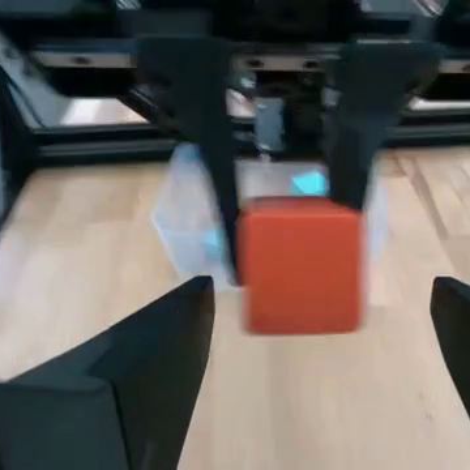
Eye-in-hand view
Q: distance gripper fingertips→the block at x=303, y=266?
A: 14 mm in a straight line.
